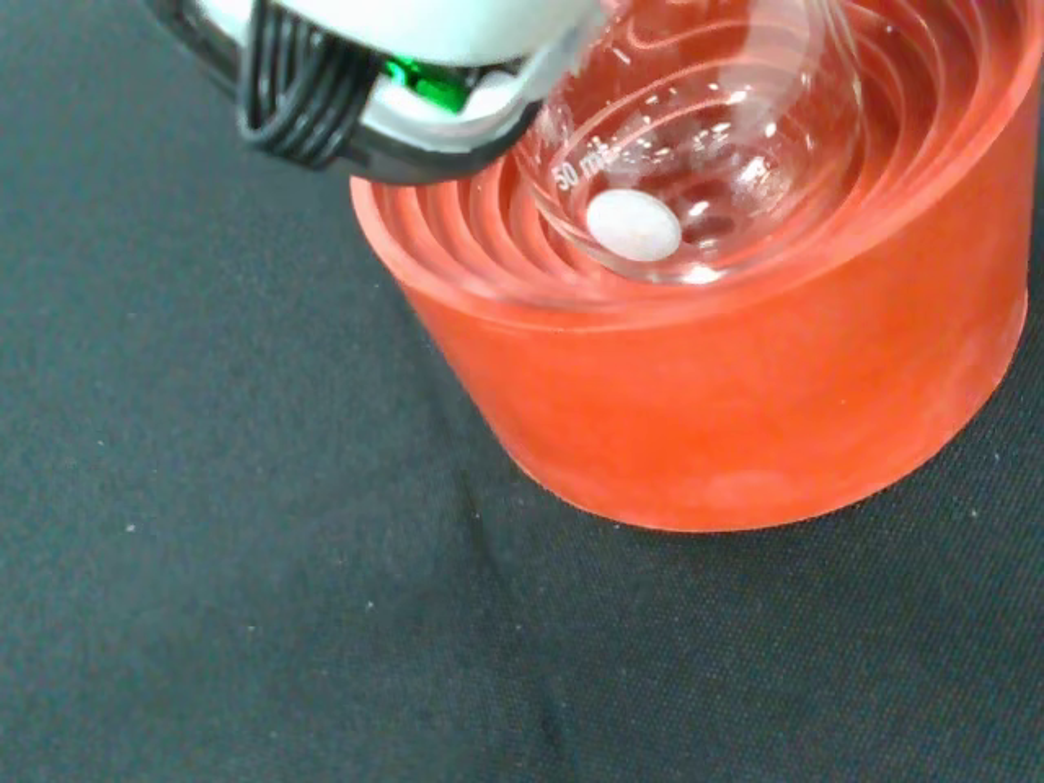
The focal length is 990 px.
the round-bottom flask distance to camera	14 cm
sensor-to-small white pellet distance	14 cm
